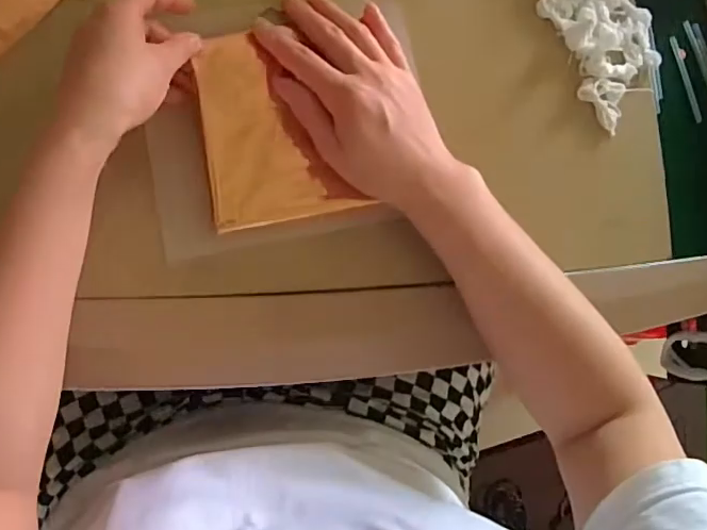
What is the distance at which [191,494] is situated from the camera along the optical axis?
35.2cm

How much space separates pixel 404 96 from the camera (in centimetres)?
40.4

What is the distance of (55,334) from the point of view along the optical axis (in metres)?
0.321

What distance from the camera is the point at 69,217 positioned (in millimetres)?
306

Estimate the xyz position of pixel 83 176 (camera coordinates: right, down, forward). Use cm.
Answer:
(-13.4, -4.3, 30.4)

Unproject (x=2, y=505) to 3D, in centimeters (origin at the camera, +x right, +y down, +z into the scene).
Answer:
(-17.4, 13.0, 28.6)

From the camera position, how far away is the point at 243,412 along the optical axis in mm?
525

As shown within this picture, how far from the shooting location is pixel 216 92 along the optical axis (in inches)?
15.42

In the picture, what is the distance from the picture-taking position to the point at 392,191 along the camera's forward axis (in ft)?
1.298

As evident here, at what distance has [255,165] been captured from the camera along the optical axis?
40.4 cm

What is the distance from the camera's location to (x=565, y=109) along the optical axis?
0.482 meters
